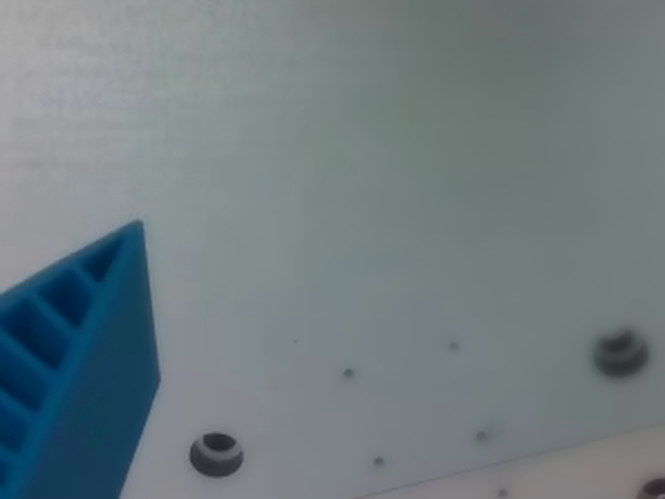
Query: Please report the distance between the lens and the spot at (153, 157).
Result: 0.425 m
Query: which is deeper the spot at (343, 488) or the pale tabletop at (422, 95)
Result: The spot at (343, 488)
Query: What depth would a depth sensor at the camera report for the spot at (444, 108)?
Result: 0.414 m
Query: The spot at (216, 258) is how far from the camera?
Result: 0.441 m
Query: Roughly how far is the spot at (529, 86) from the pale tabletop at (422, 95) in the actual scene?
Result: 0.033 m
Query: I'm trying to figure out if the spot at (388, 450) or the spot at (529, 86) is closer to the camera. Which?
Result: The spot at (529, 86)
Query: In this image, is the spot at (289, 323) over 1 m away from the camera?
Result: No
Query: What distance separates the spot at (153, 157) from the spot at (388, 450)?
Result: 0.133 m
